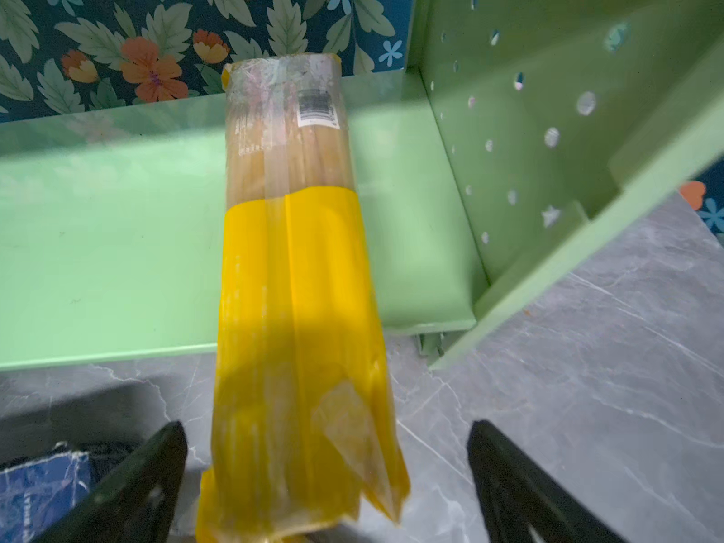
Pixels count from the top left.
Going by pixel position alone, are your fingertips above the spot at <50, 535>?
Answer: Yes.
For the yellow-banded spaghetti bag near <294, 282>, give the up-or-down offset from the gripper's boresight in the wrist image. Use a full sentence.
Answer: The TCP, moving up or down in the tool frame to center on the yellow-banded spaghetti bag near <294, 282>, needs to go 2.4 cm up.
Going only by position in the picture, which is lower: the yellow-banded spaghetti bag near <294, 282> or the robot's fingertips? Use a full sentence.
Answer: The robot's fingertips are lower in the picture.
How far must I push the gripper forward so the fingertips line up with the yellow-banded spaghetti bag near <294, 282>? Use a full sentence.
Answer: Projected onto the approach axis, the distance from the fingertips to the yellow-banded spaghetti bag near <294, 282> comes to 4.6 cm.
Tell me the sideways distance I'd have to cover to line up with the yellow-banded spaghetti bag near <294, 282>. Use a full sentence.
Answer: The lateral offset of the yellow-banded spaghetti bag near <294, 282> from the gripper fingertips is 1.0 cm left.
